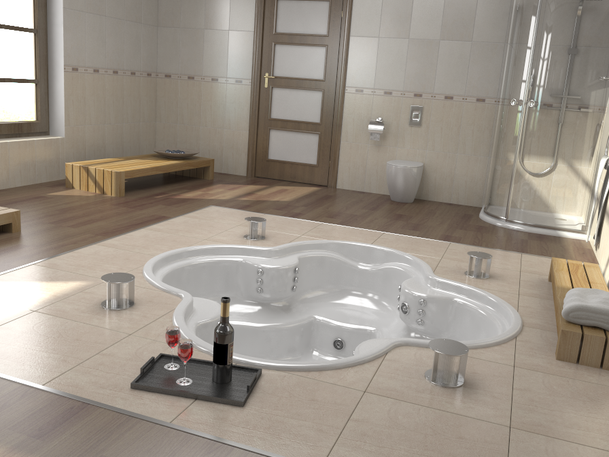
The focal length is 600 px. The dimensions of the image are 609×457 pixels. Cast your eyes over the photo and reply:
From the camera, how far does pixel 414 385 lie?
2.24 m

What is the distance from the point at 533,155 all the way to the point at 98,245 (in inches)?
136

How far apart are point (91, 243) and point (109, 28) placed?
322cm

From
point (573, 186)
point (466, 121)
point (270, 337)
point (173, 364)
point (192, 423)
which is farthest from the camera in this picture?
point (466, 121)

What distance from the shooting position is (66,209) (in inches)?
181

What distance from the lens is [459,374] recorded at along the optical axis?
2.29 m

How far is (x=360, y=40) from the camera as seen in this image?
20.0ft

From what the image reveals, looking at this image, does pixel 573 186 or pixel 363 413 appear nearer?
pixel 363 413

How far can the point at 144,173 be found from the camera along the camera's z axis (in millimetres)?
5423

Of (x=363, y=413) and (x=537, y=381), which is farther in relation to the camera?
(x=537, y=381)

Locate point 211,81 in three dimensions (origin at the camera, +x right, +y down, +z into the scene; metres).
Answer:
(-1.05, -1.65, 6.75)

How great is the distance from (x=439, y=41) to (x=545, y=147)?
1622mm

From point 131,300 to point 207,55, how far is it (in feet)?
14.8

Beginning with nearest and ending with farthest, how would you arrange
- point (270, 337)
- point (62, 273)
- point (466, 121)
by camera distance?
point (62, 273), point (270, 337), point (466, 121)

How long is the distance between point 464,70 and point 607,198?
2.13 metres

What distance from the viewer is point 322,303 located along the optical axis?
4104 millimetres

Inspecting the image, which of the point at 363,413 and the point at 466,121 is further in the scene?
the point at 466,121

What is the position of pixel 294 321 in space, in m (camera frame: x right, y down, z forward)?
(-0.06, 0.58, 3.80)

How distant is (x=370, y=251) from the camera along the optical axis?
163 inches

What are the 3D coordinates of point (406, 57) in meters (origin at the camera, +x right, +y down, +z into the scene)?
(1.01, -1.69, 5.96)

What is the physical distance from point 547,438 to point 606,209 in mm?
2733

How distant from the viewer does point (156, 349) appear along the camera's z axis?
2376 mm

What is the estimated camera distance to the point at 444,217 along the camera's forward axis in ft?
17.5
